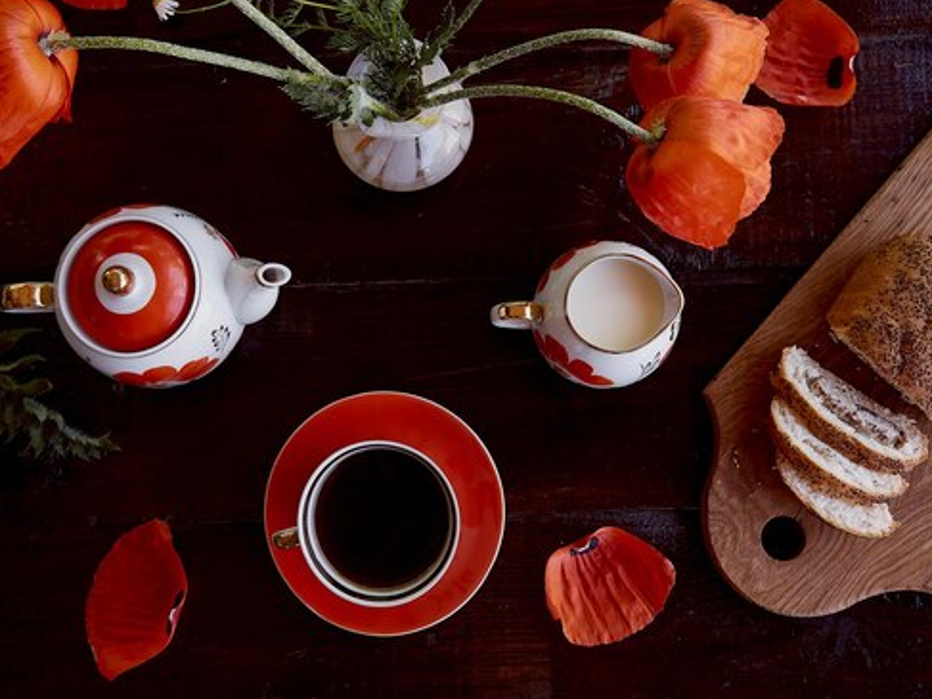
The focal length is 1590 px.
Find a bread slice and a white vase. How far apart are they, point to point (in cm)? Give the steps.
Bread slice: at (848, 416), depth ~ 101.8 cm
White vase: at (408, 140), depth ~ 95.9 cm
Gap in the image plane ~ 32.9 cm
Depth gap = 101.8 - 95.9 = 5.9 cm
Distance = sqrt(gap in the image plane**2 + depth gap**2) = sqrt(32.9**2 + 5.9**2) = 33.4 cm
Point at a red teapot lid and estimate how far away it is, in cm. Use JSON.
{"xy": [131, 286], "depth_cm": 87.1}
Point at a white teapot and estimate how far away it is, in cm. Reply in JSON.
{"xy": [150, 293], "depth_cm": 88.8}
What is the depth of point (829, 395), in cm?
101.8
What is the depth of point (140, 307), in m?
0.886
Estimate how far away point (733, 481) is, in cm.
101.6
